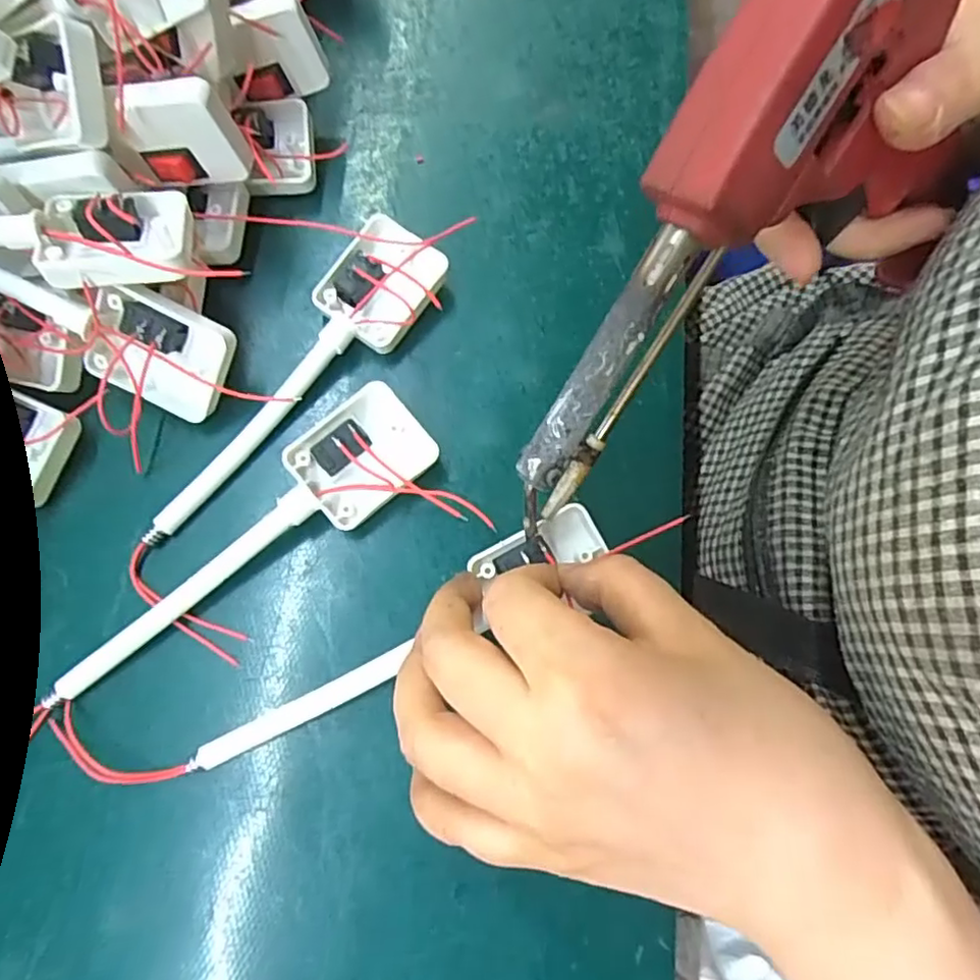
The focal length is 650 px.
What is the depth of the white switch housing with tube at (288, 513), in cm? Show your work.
Edges: (45, 706), (411, 412)
True span ~ 16.9 cm
Span in pixels = sqrt((411 - 45)**2 + (706 - 412)**2) = 469 px
Distance from the camera = focal length * true span / span in pixels = 650 * 16.9 / 469 = 23.4 cm
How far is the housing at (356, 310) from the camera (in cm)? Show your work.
Edges: (398, 222), (154, 546)
True span ~ 15.8 cm
Span in pixels = sqrt((398 - 154)**2 + (546 - 222)**2) = 406 px
Distance from the camera = focal length * true span / span in pixels = 650 * 15.8 / 406 = 25.3 cm
